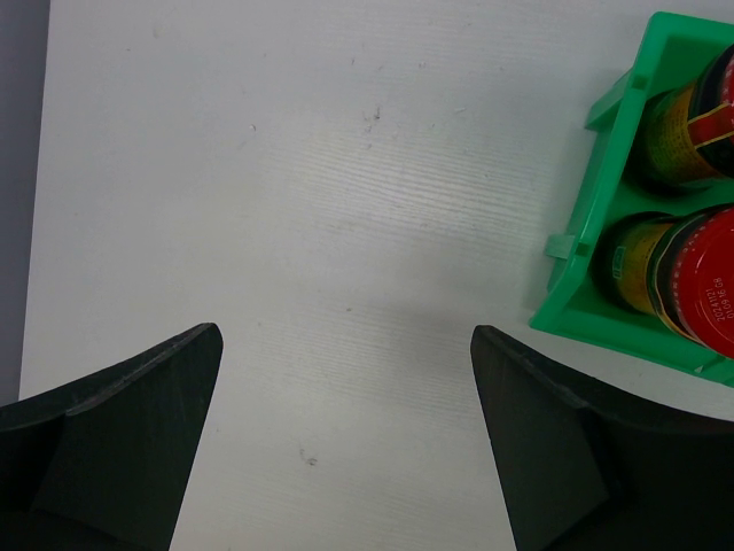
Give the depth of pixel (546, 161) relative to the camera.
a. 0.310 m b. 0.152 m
a

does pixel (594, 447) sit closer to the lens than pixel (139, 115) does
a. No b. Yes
b

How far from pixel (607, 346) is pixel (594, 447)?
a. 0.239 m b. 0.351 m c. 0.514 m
a

